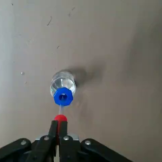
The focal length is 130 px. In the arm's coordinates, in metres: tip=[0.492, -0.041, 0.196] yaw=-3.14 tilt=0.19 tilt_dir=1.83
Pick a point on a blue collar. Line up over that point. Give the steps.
Blue collar: at (62, 96)
Where the gripper would land: (60, 97)
Offset right in the image ≈ 0.004 m
Offset up in the image ≈ -0.002 m
Image right, in the arm's axes = (cos(yaw), sin(yaw)) = (cos(-3.14), sin(-3.14)) = (-1.000, -0.002)
Image up, in the arm's axes = (-sin(yaw), cos(yaw)) = (0.002, -1.000)
Move = offset right × image right + offset up × image up = 0.004 × (-1.000, -0.002) + (-0.002) × (0.002, -1.000) = (-0.004, 0.002) m
Target = tip + move = (0.492, -0.041) + (-0.004, 0.002) = (0.488, -0.039) m
Distance to move = √((-0.004)² + 0.002²) = 0.004 m
Lined up already (within 0.02 m)? 0.004 < 0.02, so yes
